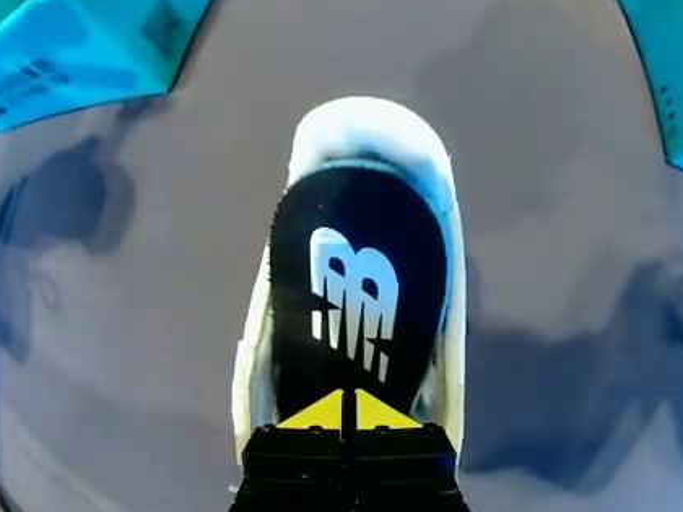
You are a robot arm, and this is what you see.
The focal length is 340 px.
depth of the black logo-printed insole @ (353, 290) (mm): 104
the spot at (114, 278) distance from lens (mm): 217
the spot at (376, 181) to the black logo-printed insole @ (353, 290) straight line (mm): 34
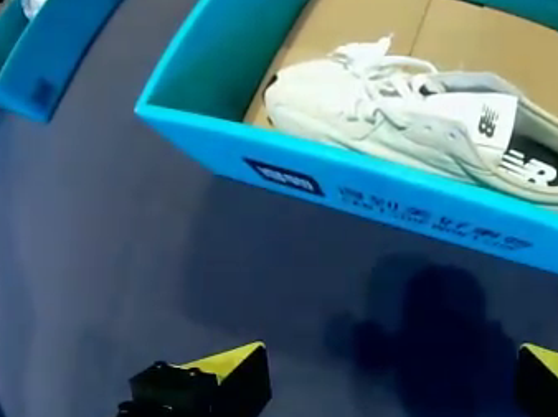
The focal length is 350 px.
depth of the spot at (141, 200) (mm): 388
the spot at (311, 248) distance from lens (mm): 313
the spot at (311, 248) to the spot at (167, 33) straight line (mm): 380
